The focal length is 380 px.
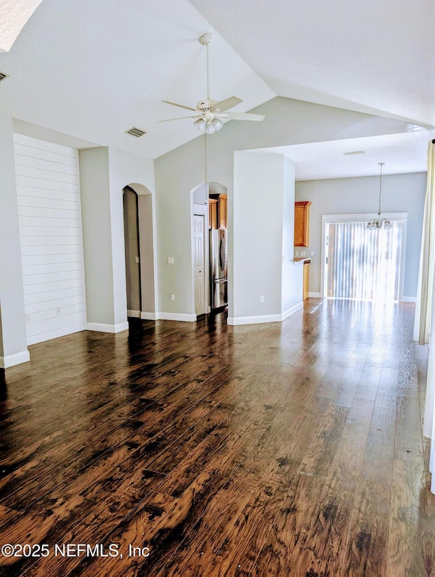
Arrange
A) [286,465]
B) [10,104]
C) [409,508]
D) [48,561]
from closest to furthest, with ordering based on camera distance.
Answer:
[48,561] → [409,508] → [286,465] → [10,104]

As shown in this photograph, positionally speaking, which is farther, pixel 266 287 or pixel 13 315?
pixel 266 287

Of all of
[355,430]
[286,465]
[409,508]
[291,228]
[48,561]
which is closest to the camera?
[48,561]

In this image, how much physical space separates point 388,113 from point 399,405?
363 centimetres

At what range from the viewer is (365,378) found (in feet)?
13.4

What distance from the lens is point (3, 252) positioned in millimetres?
4480

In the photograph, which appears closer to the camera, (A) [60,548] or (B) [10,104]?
(A) [60,548]

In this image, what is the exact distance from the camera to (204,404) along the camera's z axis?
11.4 feet

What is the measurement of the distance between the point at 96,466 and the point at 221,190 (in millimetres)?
6867

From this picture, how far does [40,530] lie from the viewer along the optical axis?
197 cm

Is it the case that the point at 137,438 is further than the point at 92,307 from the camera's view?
No

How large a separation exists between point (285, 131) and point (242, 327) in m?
3.21

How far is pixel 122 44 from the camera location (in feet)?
12.7

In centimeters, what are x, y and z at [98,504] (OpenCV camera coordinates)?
(-67, 122, 216)

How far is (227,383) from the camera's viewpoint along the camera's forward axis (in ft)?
13.1

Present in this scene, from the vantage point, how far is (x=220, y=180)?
6539 mm

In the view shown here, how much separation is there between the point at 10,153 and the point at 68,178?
1.56m

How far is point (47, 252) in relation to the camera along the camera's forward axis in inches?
227

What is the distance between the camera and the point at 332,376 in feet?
13.6

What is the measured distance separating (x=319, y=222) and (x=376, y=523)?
26.8 feet

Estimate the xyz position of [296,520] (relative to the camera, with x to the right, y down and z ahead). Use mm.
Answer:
(415, 1221, 2008)

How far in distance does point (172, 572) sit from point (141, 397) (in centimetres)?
203

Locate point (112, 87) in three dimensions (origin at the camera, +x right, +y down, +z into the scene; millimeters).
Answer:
(-1238, -2375, 4512)
